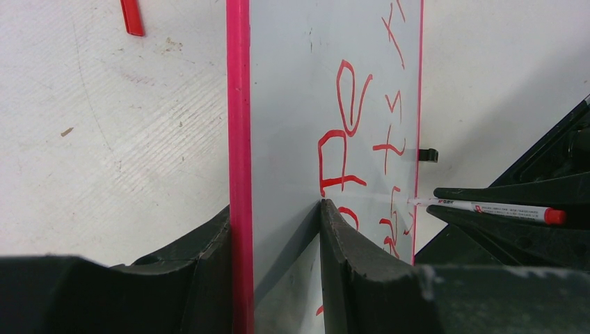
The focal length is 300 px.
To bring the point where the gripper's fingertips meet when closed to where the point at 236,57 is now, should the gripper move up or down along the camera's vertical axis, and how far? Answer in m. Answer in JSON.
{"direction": "up", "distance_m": 0.054}

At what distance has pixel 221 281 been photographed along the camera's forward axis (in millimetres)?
89

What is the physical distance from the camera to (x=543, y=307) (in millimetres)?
30

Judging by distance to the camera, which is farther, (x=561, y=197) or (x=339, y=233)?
(x=561, y=197)

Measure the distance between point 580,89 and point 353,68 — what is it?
400 mm

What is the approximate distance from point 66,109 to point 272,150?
0.26 metres

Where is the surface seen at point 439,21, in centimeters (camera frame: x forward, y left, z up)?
(33.5, -16.4, 16.8)

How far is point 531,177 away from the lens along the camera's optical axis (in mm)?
382

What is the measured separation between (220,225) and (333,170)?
0.244ft

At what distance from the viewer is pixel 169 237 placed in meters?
0.30

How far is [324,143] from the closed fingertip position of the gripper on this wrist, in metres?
0.04

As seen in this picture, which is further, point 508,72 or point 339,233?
point 508,72

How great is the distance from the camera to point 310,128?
13.8cm

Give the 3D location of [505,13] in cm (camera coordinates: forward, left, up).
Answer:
(35.1, -25.1, 18.6)

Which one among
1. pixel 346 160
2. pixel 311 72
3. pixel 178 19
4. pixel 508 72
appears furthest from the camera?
pixel 508 72

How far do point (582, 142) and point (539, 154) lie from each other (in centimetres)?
4.7

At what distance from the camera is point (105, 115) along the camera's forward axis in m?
0.28

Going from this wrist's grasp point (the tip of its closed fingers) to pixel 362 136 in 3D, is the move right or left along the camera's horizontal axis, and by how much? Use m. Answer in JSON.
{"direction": "right", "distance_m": 0.049}

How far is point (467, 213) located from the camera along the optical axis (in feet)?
0.78

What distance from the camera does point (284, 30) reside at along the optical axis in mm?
120

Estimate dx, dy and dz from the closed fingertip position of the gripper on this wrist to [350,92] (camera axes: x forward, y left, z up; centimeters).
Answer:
(2.4, -3.8, 6.2)

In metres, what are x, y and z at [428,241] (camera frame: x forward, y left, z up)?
(0.367, -0.165, -0.086)

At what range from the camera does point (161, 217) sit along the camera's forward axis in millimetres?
298

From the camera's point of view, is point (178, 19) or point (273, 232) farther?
point (178, 19)

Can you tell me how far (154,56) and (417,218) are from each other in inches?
13.17

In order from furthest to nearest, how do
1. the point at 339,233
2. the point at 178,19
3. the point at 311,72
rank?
1. the point at 178,19
2. the point at 311,72
3. the point at 339,233

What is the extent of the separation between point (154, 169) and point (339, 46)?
217mm
